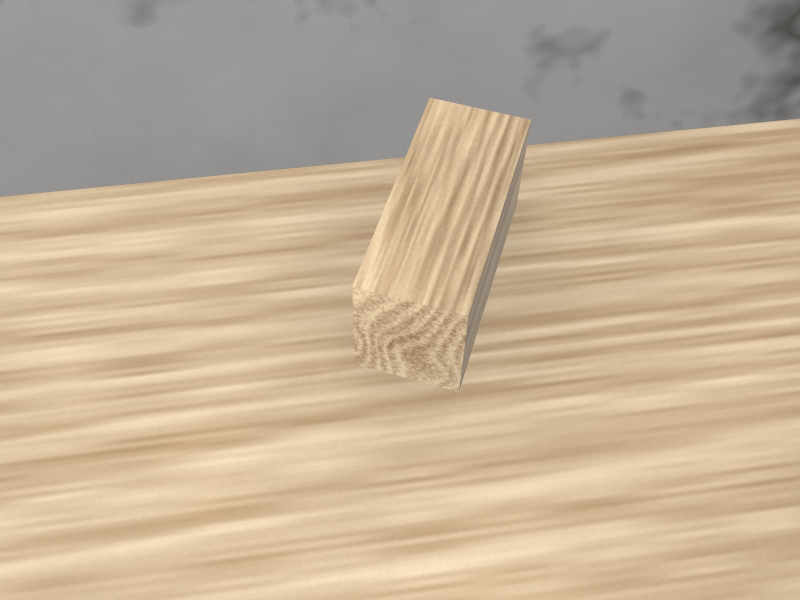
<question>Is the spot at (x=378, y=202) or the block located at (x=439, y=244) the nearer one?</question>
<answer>the block located at (x=439, y=244)</answer>
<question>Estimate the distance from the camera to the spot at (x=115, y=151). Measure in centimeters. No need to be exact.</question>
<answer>31 cm</answer>
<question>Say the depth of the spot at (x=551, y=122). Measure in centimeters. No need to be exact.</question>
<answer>33 cm</answer>
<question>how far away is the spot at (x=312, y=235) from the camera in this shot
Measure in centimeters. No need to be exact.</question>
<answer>24 cm</answer>
